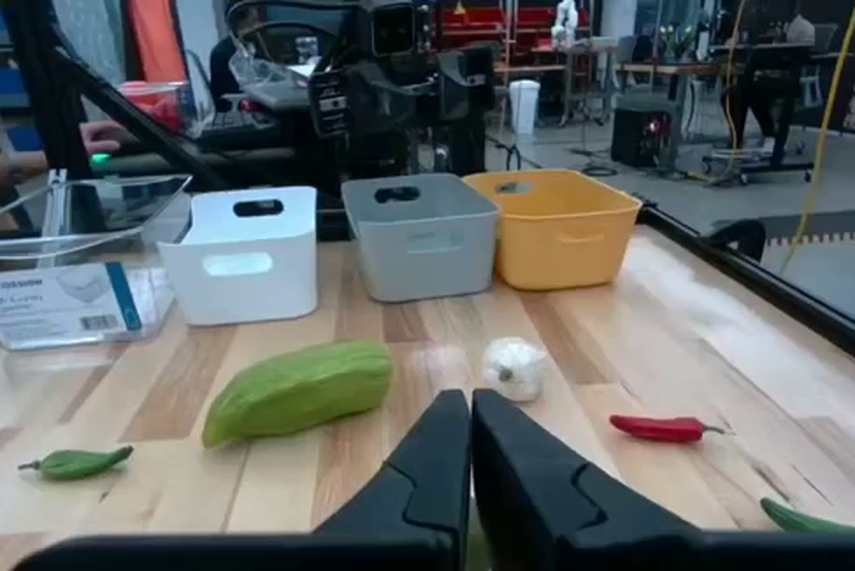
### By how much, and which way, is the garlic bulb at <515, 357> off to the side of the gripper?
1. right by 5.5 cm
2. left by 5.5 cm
1

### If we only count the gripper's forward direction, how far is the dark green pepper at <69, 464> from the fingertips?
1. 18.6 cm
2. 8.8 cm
1

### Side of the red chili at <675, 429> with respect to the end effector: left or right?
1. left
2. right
2

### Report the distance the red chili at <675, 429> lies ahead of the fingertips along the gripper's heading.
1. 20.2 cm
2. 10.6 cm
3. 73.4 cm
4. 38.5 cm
1

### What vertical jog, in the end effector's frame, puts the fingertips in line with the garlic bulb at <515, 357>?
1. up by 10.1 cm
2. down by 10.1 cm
2

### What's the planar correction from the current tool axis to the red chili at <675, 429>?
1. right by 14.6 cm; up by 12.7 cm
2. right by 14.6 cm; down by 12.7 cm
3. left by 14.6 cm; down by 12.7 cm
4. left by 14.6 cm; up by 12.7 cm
2

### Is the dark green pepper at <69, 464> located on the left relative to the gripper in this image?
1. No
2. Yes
2

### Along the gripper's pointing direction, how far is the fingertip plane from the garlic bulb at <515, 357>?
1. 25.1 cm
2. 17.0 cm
1

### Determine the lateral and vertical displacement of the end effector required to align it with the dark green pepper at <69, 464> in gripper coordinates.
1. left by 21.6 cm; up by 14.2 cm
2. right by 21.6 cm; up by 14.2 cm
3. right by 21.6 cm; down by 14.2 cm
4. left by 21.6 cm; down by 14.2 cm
4

